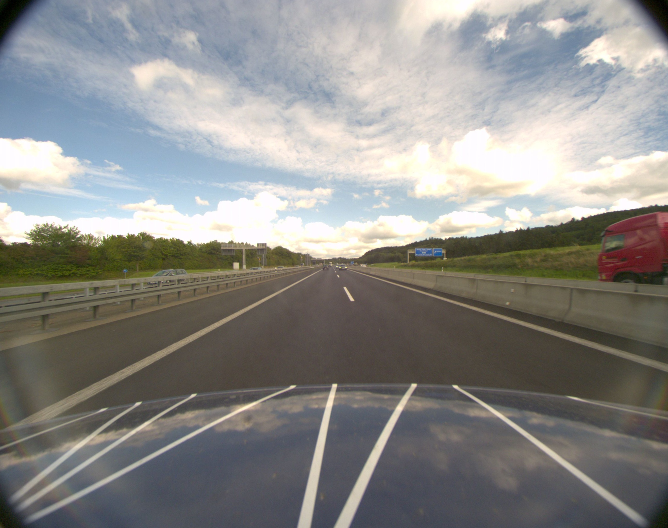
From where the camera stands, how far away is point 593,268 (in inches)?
892

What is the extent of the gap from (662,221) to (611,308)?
10.7 m

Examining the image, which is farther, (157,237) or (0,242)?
(157,237)

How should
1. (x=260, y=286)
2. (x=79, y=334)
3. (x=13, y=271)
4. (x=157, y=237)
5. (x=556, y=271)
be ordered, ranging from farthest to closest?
(x=157, y=237)
(x=13, y=271)
(x=556, y=271)
(x=260, y=286)
(x=79, y=334)

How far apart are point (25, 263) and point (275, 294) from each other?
63192 millimetres

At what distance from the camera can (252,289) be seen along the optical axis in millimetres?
16198

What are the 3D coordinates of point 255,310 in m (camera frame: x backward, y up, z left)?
(-8.70, -1.63, 2.95)

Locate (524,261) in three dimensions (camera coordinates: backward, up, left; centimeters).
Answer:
(-3138, 63, -2524)

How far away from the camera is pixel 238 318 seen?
24.9ft

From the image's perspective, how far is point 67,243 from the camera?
50.0 m

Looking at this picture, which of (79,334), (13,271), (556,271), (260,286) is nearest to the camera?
(79,334)

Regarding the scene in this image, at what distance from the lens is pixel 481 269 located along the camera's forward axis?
3849cm

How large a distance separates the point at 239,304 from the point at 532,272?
3290 cm

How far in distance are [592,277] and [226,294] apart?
31.2 meters

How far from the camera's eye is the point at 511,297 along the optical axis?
7223mm

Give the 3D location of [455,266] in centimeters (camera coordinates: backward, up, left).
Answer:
(-4783, 9, -2457)

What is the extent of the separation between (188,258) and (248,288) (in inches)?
2809

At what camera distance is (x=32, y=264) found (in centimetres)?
4470

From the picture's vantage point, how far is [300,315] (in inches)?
306

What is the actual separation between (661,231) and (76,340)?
2115 cm

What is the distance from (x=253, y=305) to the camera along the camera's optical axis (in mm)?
9979

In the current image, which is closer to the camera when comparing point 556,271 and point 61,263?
point 556,271

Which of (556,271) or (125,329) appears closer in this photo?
(125,329)
